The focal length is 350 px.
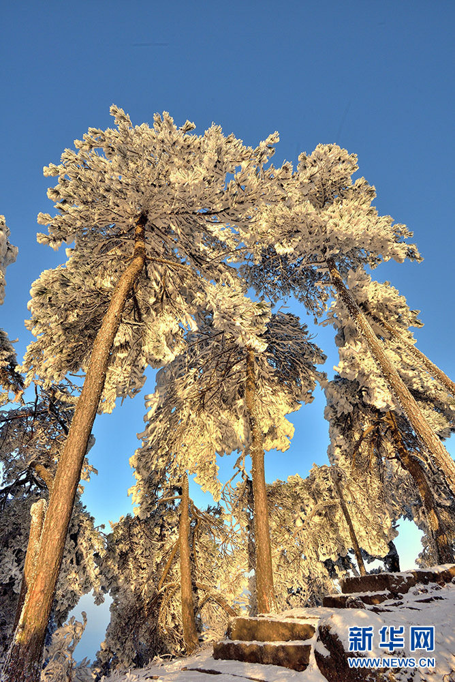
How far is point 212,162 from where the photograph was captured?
313 inches

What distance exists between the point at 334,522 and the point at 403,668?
39.2 feet

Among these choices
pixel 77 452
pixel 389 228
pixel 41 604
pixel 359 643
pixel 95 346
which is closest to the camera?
pixel 359 643

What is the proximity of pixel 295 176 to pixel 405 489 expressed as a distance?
1378cm

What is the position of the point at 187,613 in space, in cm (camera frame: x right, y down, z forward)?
(-132, 904, 1152)

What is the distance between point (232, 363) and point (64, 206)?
7.29 metres

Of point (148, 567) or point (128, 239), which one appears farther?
point (148, 567)

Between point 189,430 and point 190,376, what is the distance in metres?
1.99

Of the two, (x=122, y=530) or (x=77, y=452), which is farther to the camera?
(x=122, y=530)

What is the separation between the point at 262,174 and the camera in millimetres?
8531

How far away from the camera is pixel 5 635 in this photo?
12469mm

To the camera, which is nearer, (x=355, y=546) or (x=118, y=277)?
(x=118, y=277)

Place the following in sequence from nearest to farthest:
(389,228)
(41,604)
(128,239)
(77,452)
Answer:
(41,604) → (77,452) → (128,239) → (389,228)

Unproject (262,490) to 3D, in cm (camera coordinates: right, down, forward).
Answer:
(107, 455, 1055)

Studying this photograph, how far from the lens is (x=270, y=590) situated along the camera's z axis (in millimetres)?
9219

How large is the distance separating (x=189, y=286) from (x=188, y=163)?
3.55m

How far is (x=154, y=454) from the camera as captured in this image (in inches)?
504

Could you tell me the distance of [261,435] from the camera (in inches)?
448

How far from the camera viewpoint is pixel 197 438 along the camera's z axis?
41.1ft

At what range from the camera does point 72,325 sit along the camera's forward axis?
9.27 meters

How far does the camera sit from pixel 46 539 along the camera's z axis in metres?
5.74

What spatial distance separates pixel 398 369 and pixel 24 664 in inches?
525

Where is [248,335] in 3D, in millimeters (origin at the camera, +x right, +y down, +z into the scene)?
(476, -133, 7949)
